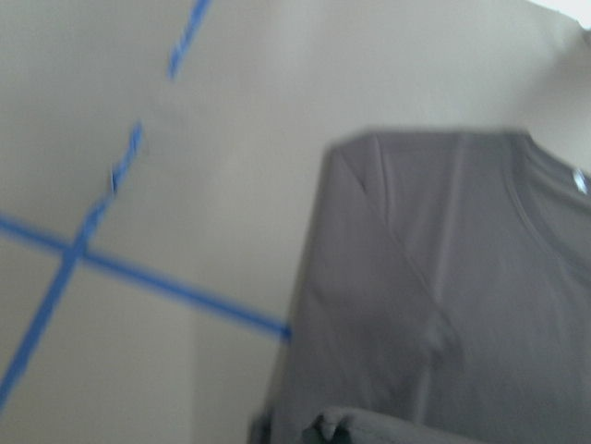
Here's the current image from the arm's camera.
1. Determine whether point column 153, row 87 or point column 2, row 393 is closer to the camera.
Point column 2, row 393 is closer.
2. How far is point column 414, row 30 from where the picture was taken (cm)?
40.5 cm or so.
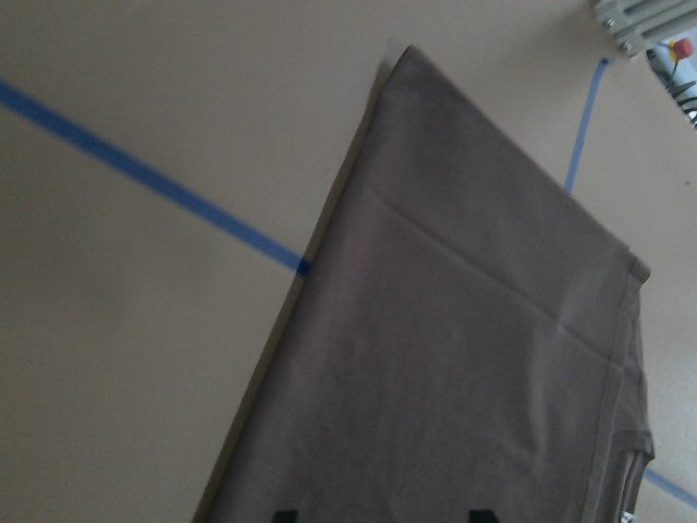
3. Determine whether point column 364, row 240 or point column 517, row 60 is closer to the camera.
Point column 364, row 240 is closer.
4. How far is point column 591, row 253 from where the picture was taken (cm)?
44.5 cm or so.
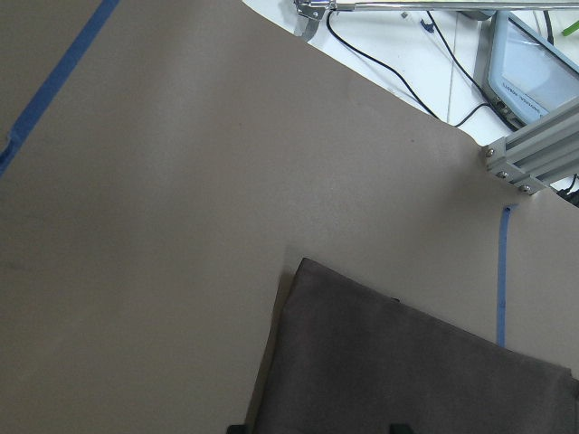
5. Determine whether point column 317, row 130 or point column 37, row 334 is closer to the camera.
Point column 37, row 334 is closer.
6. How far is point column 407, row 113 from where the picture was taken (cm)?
41.4 cm or so.
